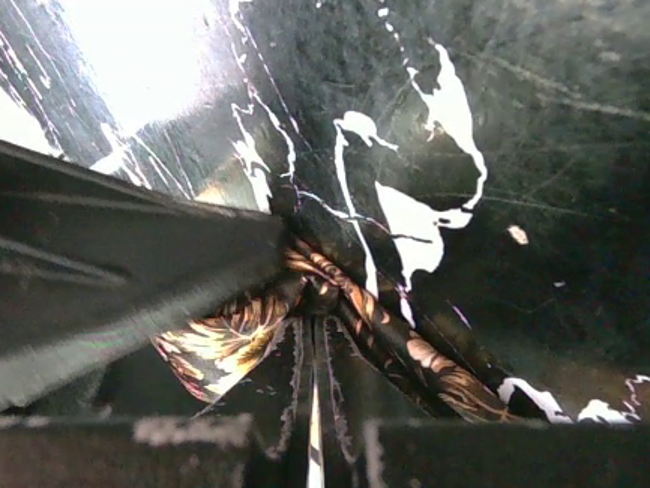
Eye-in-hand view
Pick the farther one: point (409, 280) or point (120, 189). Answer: Of the pair point (409, 280) and point (120, 189), the one farther out is point (120, 189).
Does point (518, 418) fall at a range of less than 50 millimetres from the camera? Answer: no
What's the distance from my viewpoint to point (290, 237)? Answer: The camera's distance to point (290, 237) comes out to 139 millimetres.
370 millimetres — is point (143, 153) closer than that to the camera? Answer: yes
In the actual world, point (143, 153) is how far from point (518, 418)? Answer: The distance separating point (143, 153) and point (518, 418) is roughly 145 millimetres.
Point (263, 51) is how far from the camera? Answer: Point (263, 51) appears at a camera distance of 95 millimetres.
